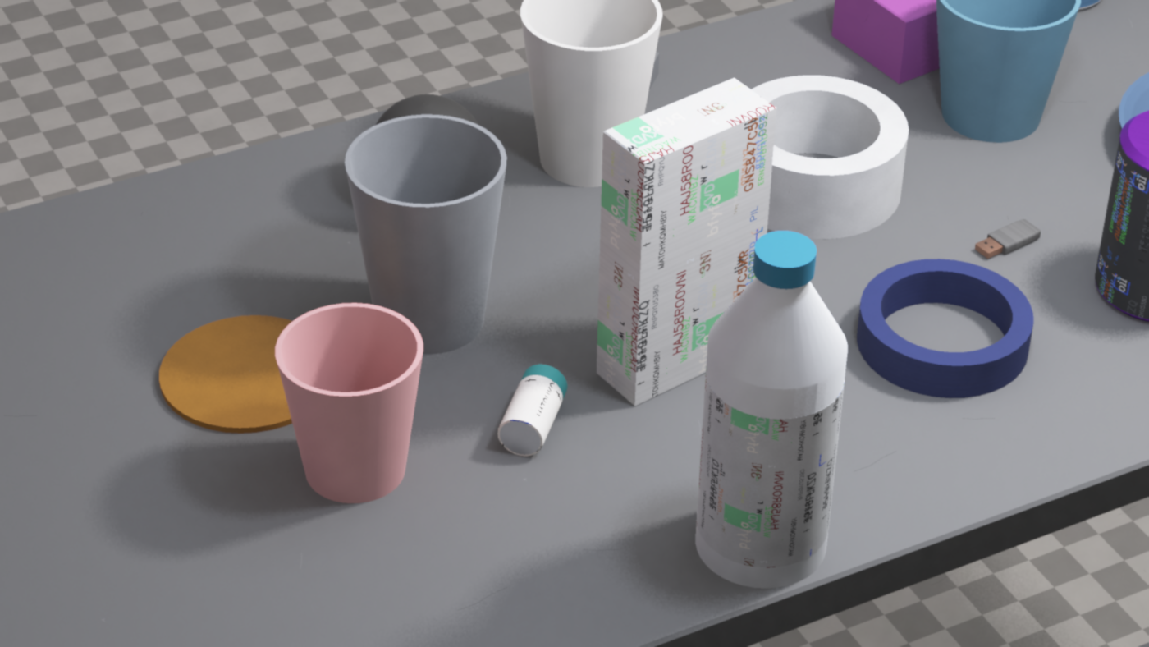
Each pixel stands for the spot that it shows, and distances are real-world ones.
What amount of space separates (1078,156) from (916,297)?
19.9 centimetres

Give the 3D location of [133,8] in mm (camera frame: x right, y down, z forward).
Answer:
(-545, -389, 3147)

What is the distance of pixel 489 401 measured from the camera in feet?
4.72

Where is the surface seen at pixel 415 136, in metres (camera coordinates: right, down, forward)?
(-0.091, -0.107, 1.462)

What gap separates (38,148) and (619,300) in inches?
64.64

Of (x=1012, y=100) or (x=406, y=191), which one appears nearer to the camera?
(x=406, y=191)

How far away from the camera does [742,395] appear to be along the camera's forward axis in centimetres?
125.0

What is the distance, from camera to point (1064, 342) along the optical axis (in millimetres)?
1488

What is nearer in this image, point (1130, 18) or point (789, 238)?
point (789, 238)

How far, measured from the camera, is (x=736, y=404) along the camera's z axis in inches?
49.43

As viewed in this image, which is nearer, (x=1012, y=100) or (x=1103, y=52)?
(x=1012, y=100)

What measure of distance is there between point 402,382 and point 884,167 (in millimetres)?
381

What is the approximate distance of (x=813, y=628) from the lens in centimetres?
232.8

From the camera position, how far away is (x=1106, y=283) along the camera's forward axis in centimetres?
150.9

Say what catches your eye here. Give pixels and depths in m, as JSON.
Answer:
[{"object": "cup", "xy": [357, 425], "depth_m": 1.325}, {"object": "coaster", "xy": [227, 375], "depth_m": 1.446}]

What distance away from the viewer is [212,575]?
132.6cm

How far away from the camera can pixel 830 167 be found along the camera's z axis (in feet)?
5.05

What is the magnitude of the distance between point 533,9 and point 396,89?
1454 mm
